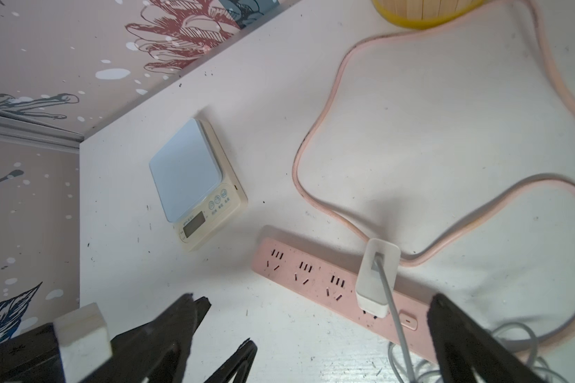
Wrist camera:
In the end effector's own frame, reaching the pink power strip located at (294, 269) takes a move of 2.3 centimetres left, 15.0 centimetres down and 15.4 centimetres forward.
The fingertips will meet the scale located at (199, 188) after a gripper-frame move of 17.7 centimetres left, 9.7 centimetres down and 25.4 centimetres forward.
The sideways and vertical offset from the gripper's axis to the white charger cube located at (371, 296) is 5.2 centimetres right and 9.7 centimetres down.
